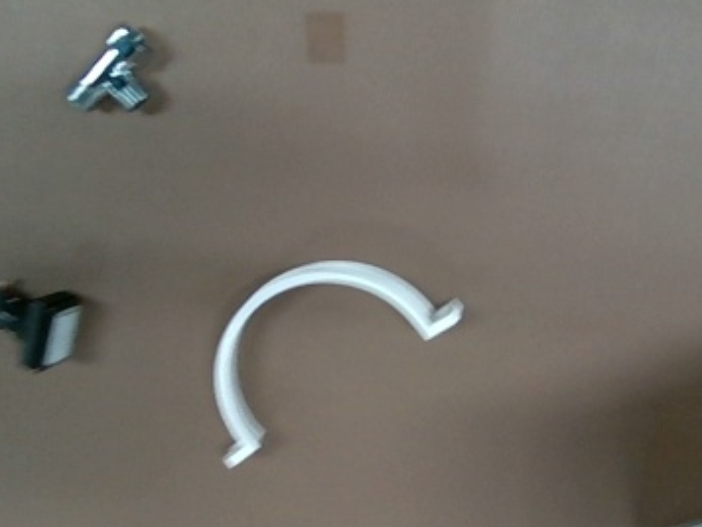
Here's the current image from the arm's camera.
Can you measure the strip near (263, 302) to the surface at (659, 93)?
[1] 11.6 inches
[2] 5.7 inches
[1] 11.6 inches
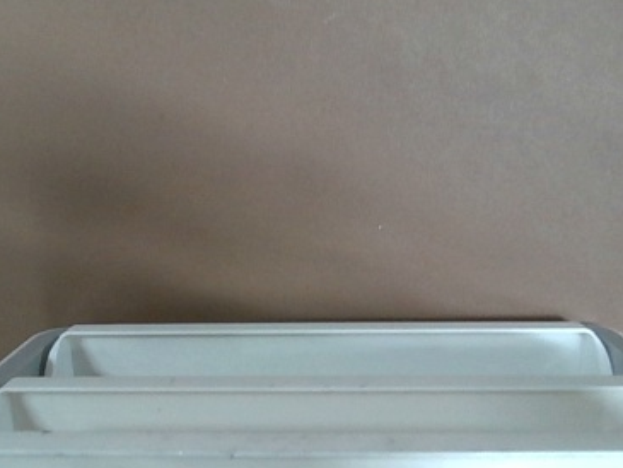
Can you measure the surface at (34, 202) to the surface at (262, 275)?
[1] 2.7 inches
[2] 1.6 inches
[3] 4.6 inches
[3] 4.6 inches
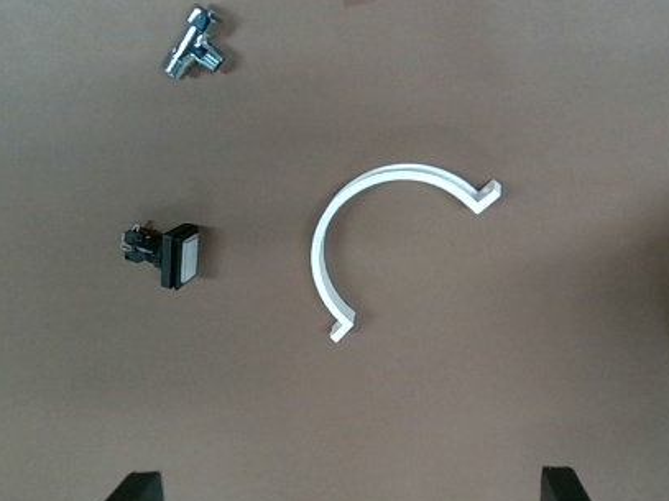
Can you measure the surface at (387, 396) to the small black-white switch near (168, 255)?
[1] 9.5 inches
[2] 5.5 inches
[1] 9.5 inches
